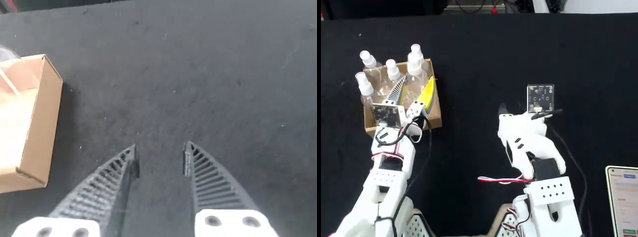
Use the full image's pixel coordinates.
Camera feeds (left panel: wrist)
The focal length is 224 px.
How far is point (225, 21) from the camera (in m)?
0.323
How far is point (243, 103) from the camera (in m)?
0.255
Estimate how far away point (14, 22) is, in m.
0.400
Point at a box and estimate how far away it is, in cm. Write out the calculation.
Pixel: (42, 108)
Endpoints: (31, 56), (31, 188)
Size in pixels = 188 − 56 = 132 px
Physical size ≈ 14.5 cm
Depth = focal length × physical size / size in pixels = 224 × 14.5 / 132 = 24.6 cm
